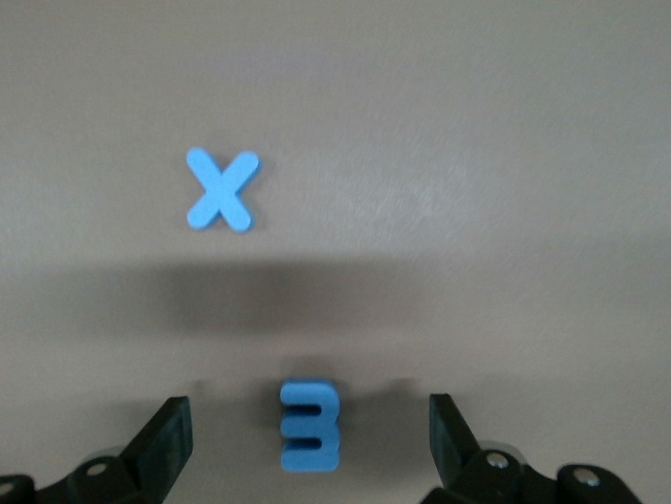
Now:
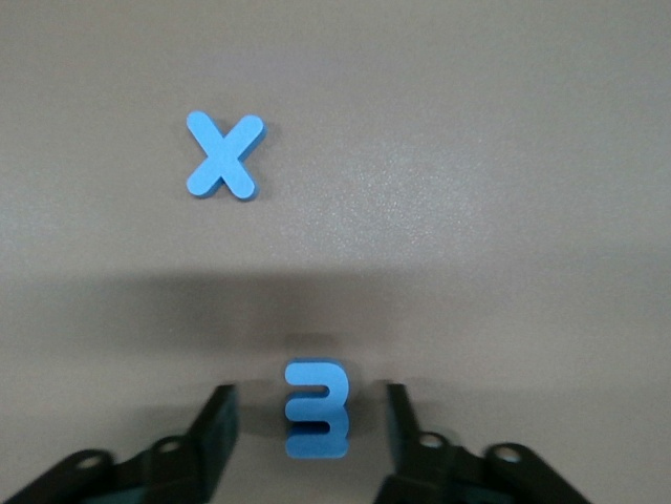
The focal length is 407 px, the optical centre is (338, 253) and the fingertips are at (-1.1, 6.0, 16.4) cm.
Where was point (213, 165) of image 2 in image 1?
[211, 199]
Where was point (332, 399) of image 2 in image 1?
[325, 417]
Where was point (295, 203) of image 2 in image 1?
[289, 233]
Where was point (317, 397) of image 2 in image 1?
[311, 414]
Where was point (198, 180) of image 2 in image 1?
[198, 213]
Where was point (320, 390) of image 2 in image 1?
[314, 408]
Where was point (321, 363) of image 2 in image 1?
[315, 383]
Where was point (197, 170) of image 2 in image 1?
[197, 204]
